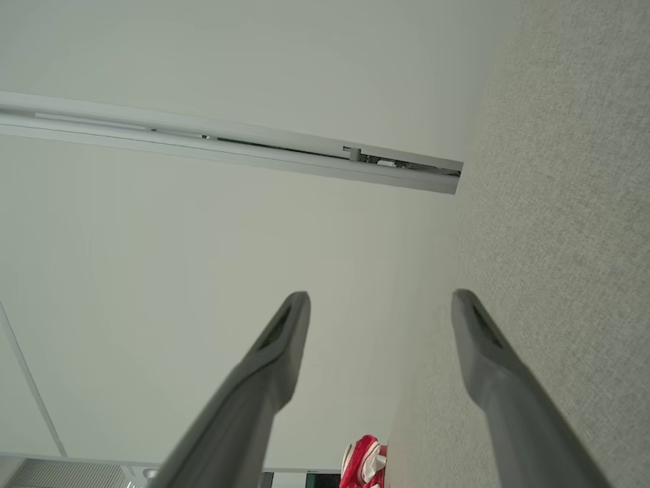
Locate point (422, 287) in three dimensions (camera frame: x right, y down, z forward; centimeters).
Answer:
(21.9, 9.8, 76.6)

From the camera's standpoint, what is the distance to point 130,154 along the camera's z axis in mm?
695

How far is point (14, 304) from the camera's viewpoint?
34.08 inches

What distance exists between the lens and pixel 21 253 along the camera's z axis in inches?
31.65

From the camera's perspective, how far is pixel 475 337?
8.2cm

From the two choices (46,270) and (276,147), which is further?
(46,270)

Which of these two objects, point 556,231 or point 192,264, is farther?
point 192,264

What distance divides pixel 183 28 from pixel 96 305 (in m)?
0.612

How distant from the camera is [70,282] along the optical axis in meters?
0.828

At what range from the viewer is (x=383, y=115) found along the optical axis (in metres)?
0.624

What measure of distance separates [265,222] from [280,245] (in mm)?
58

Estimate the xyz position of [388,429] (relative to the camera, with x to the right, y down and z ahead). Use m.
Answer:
(0.177, 0.518, 0.974)

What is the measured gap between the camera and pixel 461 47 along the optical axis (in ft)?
1.828

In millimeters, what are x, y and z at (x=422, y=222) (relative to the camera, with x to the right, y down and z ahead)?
(199, -43, 703)

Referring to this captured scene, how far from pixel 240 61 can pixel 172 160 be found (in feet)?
0.731

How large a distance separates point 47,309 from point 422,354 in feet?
2.827

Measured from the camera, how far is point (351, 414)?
965mm

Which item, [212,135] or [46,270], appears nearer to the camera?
[212,135]

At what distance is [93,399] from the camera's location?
98.4 centimetres

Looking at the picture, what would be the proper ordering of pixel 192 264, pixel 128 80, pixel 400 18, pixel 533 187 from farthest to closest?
pixel 192 264, pixel 128 80, pixel 400 18, pixel 533 187

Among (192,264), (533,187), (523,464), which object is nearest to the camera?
(523,464)

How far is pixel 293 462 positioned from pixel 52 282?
30.97 inches

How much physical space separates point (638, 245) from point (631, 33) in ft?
0.320
